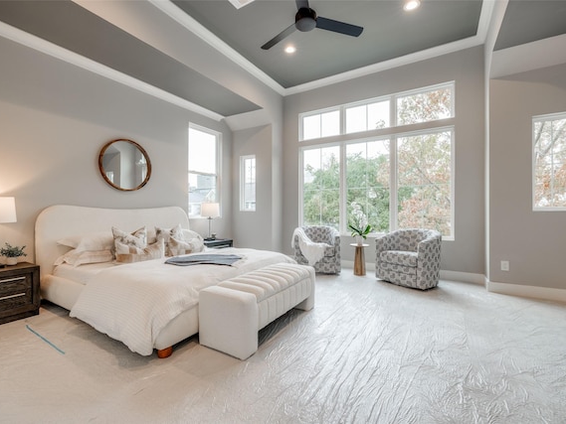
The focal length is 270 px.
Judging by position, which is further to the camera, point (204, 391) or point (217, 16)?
point (217, 16)

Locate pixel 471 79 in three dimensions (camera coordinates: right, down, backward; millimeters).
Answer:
(2911, -2048, -4343)

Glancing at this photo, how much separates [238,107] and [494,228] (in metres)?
4.56

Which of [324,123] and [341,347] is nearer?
[341,347]

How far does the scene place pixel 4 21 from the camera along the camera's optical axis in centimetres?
268

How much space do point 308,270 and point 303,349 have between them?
94cm

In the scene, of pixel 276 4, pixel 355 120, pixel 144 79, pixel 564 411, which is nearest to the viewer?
pixel 564 411

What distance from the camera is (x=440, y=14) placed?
3656mm

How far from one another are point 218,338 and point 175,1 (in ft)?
12.4

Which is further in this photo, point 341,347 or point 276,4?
point 276,4

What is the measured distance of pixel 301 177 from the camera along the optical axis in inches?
231

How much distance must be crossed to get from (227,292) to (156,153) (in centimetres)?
328

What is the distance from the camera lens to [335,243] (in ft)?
15.8

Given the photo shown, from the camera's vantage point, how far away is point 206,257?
3.03 metres

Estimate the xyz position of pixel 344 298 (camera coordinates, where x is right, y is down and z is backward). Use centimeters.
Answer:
(79, 111, -354)

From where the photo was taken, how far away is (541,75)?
144 inches

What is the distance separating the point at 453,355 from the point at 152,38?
4414 millimetres

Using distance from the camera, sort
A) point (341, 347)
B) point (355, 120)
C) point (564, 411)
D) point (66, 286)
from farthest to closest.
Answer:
point (355, 120), point (66, 286), point (341, 347), point (564, 411)

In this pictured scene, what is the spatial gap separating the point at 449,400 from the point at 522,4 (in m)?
3.64

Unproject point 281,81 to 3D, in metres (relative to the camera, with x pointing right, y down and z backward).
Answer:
(-0.05, -2.64, -5.51)

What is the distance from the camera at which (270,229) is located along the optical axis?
18.4 feet

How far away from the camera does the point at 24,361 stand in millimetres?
1969

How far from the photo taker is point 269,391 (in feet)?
5.67
